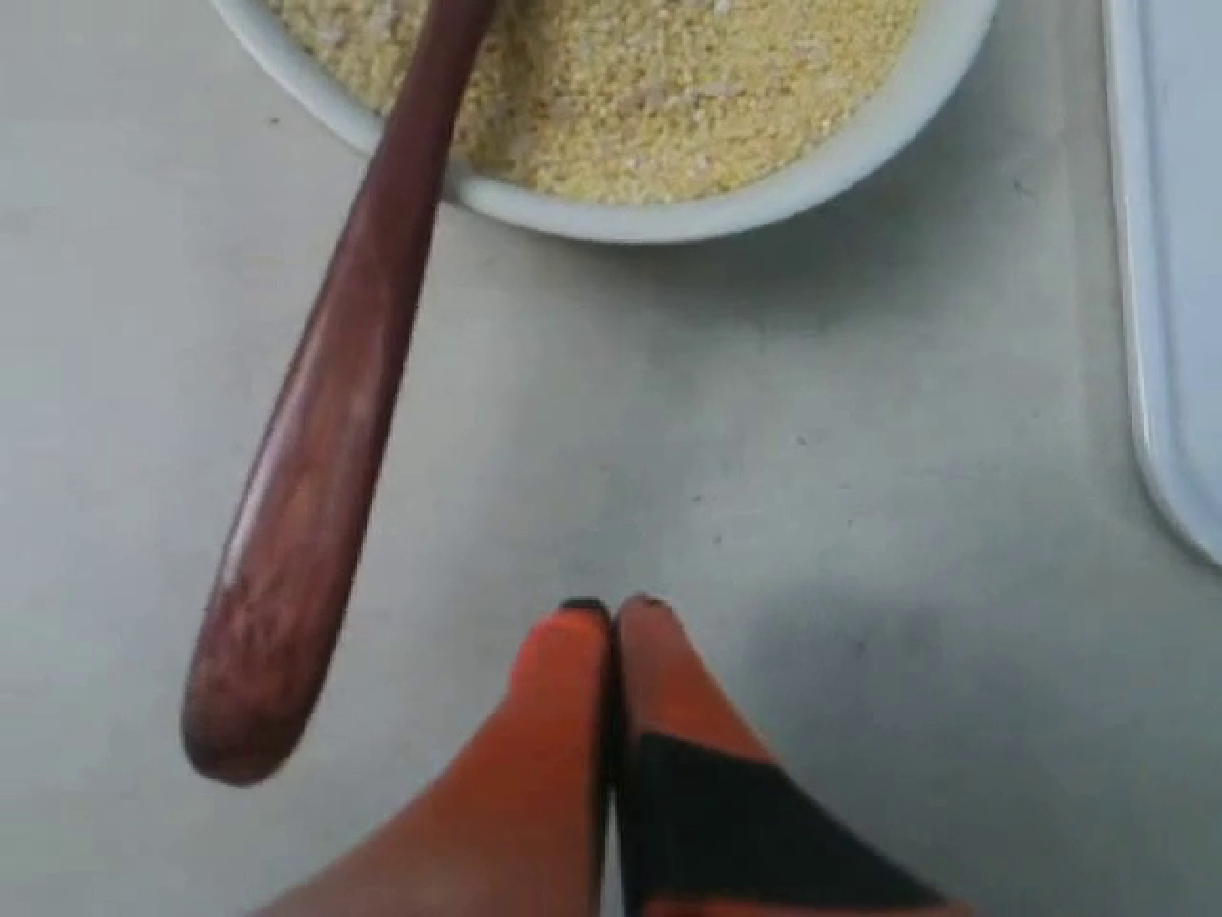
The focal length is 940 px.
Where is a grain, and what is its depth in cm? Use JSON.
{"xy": [600, 100], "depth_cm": 14.0}
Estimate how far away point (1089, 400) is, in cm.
19.9
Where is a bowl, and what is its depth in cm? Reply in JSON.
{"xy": [690, 220], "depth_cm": 12.9}
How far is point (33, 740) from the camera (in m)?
0.151
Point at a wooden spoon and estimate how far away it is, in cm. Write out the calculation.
Pixel: (273, 616)
Edges: (288, 370), (395, 402)
Size in pixels = sqrt((395 - 288)^2 + (402 - 370)^2) = 112 px
Real size ≈ 1.2 cm
Distance = focal length * real size / size in pixels = 940 * 1.2 / 112 = 10.1 cm
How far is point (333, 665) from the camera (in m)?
0.162
